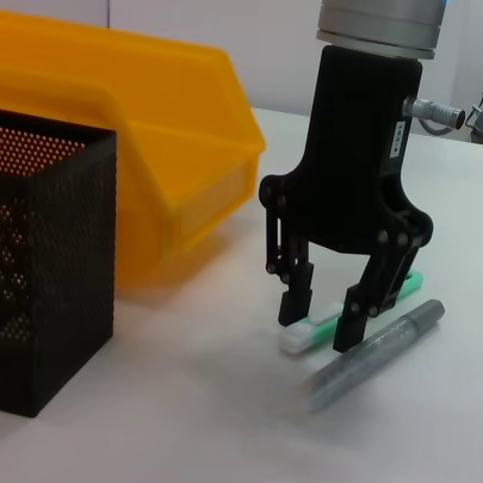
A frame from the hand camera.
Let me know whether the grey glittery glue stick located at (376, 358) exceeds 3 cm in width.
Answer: no
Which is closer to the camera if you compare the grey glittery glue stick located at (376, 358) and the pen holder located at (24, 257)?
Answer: the pen holder
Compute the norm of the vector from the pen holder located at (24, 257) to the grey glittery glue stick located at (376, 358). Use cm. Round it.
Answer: approx. 17 cm
